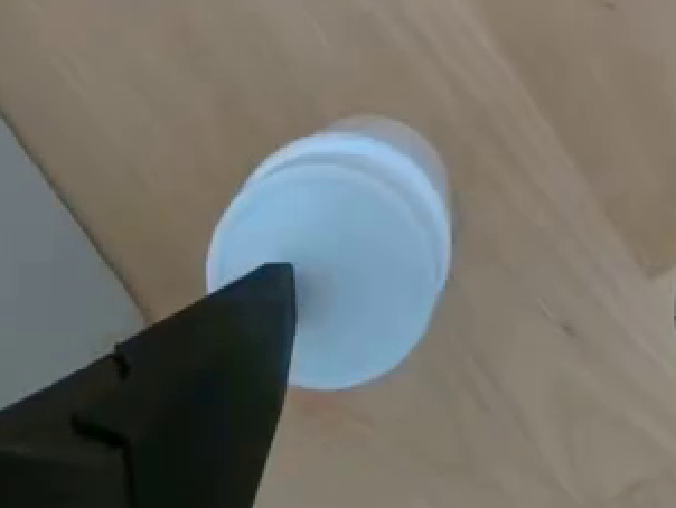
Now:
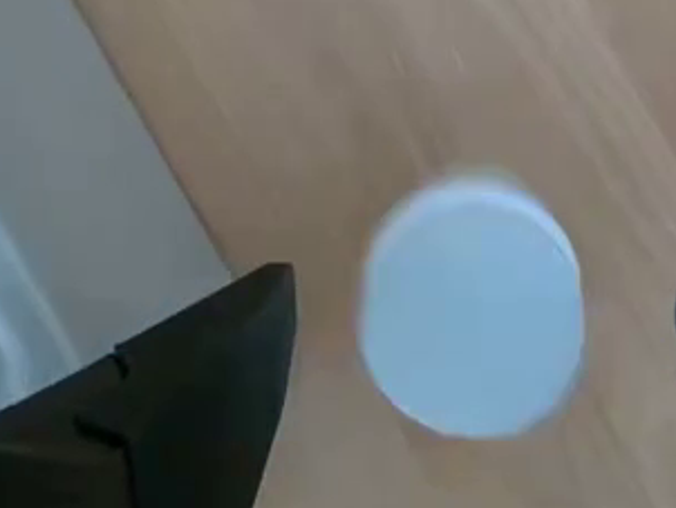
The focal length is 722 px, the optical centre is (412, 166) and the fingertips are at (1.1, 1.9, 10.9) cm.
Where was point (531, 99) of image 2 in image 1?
[394, 68]
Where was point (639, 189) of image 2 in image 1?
[507, 150]
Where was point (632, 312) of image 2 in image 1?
[506, 267]
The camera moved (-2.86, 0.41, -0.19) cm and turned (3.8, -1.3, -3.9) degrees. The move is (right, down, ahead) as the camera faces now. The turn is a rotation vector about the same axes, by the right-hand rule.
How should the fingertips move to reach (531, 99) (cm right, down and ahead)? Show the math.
In image 1: (394, 68)
Lens distortion: small
Corrected for the turn = (394, 68) rotated by (-3.8, 1.3, 3.9) degrees = (415, 116)
Shift in x = 415 - 531 = -116 px
Pixels from centre = 415 - 412 = 3 px
Depth = (focal length * move right - pixels from centre * move ahead) / shift = (722 * (-2.86) - 3 * (-0.19)) / (-116) = (-2064.92 - (-0.57)) / (-116) = -2064.35 / (-116) = 17.8 cm
Right of the camera = (x - centre x) * depth / focal length = (531 - 412) * 17.8 / 722 = 2.9 cm
Down from the camera = (y - centre y) * depth / focal length = (99 - 166) * 17.8 / 722 = -1.7 cm
From the fingertips = (right, down, depth) - fingertips = (2.9, -1.7, 17.8) - (1.1, 1.9, 10.9) = (1.8, -3.6, 6.9) cm
Would the fingertips close on that exact spot? no
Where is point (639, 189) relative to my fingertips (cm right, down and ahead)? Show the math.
In image 1: (507, 150)
Lens distortion: small
Corrected for the turn = (507, 150) rotated by (-3.8, 1.3, 3.9) degrees = (523, 205)
Shift in x = 523 - 639 = -116 px
Pixels from centre = 523 - 412 = 111 px
Depth = (focal length * move right - pixels from centre * move ahead) / shift = (722 * (-2.86) - 111 * (-0.19)) / (-116) = (-2064.92 - (-21.09)) / (-116) = -2043.83 / (-116) = 17.6 cm
Right of the camera = (x - centre x) * depth / focal length = (639 - 412) * 17.6 / 722 = 5.5 cm
Down from the camera = (y - centre y) * depth / focal length = (189 - 166) * 17.6 / 722 = 0.6 cm
From the fingertips = (right, down, depth) - fingertips = (5.5, 0.6, 17.6) - (1.1, 1.9, 10.9) = (4.4, -1.3, 6.7) cm
Would the fingertips close on that exact spot? no
